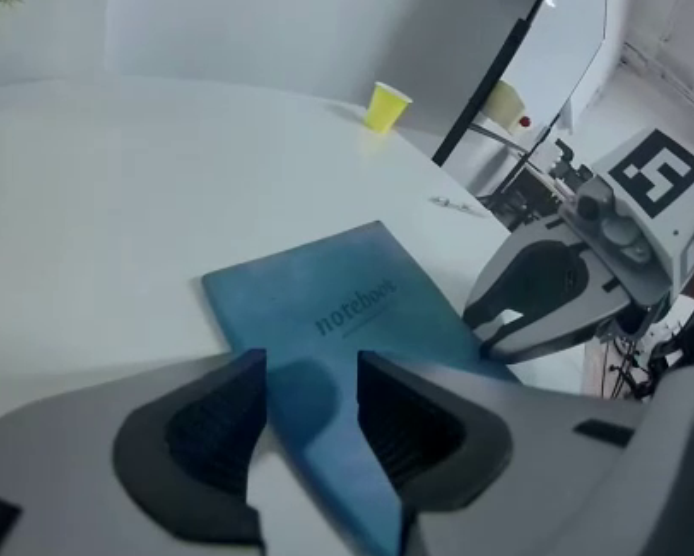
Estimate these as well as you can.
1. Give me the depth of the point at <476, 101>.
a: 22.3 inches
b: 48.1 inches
a
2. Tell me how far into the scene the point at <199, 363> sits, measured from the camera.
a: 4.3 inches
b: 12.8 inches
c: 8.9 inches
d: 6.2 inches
a
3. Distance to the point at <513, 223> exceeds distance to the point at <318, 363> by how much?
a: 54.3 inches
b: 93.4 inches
b
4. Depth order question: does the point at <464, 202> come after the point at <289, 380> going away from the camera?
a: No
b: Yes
b
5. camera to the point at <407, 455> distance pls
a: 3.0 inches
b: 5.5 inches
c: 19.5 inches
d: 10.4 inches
a
